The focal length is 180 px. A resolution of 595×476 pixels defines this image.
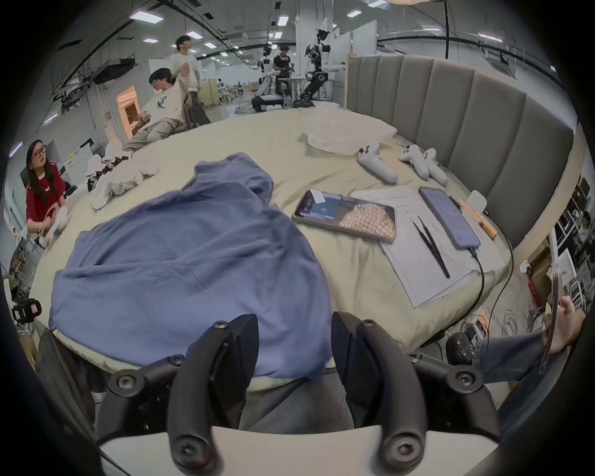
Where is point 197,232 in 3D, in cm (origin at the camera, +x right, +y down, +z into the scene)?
(-15.2, -0.8, 23.8)

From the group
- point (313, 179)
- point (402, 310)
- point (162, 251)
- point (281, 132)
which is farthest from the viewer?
point (281, 132)

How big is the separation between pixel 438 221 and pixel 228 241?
0.34m

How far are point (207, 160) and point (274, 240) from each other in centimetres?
38.3

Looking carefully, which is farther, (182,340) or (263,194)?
(263,194)

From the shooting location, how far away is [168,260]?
20.0cm

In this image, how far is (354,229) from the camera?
234 millimetres

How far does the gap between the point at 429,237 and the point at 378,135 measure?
337 millimetres

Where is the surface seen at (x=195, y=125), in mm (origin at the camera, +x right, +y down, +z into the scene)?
(-941, -1042, 1222)

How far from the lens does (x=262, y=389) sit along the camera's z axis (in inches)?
4.86

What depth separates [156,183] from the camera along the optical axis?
0.37m

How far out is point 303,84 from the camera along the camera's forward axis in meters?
3.06

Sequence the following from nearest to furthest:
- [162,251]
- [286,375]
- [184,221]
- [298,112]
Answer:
1. [286,375]
2. [162,251]
3. [184,221]
4. [298,112]

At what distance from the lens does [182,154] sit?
19.36 inches

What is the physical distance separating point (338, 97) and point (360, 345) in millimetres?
4255

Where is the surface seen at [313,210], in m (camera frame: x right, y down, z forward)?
(0.024, -0.042, 0.261)

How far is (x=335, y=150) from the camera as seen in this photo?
1.292 feet

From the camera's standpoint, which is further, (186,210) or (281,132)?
(281,132)

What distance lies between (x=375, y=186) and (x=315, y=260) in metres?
0.23

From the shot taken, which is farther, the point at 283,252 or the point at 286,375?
the point at 283,252

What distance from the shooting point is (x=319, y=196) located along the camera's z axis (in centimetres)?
28.2

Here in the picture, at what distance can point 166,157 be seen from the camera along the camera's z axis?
50.0 cm

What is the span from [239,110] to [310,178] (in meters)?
4.66
